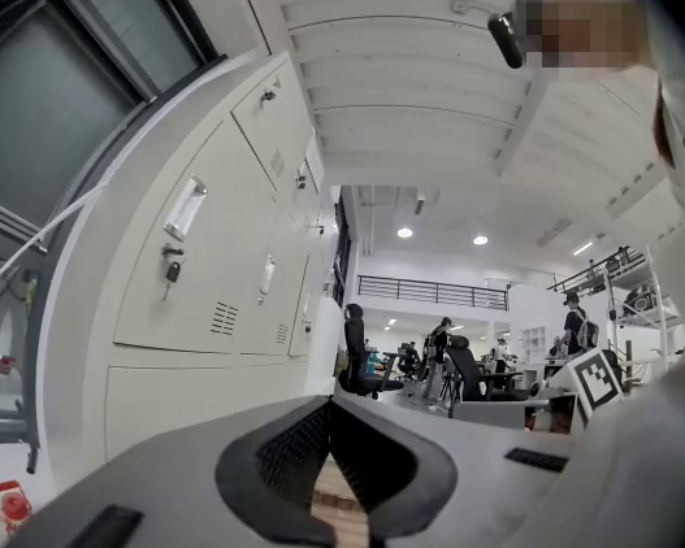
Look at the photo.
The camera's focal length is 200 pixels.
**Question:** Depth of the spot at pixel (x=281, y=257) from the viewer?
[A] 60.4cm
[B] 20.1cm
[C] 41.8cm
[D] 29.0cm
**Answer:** [A]

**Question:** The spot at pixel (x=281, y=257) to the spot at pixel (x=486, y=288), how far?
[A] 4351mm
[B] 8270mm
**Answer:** [B]

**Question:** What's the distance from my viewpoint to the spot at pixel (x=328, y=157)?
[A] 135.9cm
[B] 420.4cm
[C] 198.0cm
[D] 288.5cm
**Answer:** [C]

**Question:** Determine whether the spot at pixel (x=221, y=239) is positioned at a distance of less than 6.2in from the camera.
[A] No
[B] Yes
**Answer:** [A]

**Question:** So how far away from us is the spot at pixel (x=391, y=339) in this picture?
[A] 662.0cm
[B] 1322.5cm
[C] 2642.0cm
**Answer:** [A]

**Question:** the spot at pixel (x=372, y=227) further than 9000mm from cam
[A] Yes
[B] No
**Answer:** [B]

